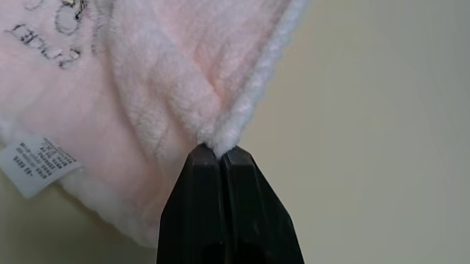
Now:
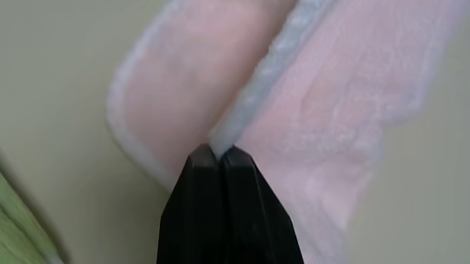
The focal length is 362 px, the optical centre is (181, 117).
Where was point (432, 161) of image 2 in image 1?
[295, 139]
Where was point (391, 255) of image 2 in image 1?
hidden
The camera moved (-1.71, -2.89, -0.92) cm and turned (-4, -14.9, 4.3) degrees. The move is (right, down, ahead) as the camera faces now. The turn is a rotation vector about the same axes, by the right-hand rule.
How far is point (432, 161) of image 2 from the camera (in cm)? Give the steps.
Match in image 1: (295, 139)
Lens distortion: small
With the camera's turn undone = (295, 139) rotated by (4, 14.9, -4.3) degrees = (411, 101)
Disparity in y = 101 - 161 = -60 px
Pixels from centre = 101 - 117 = -16 px
Depth = (focal length * move down - pixels from centre * move ahead) / disparity = (362 * (-2.89) - (-16) * (-0.92)) / (-60) = (-1046.18 - 14.72) / (-60) = -1060.9 / (-60) = 17.7 cm
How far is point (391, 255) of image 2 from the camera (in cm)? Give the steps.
Match in image 1: hidden, so can't triangulate
Estimated depth ≈ 16.5 cm
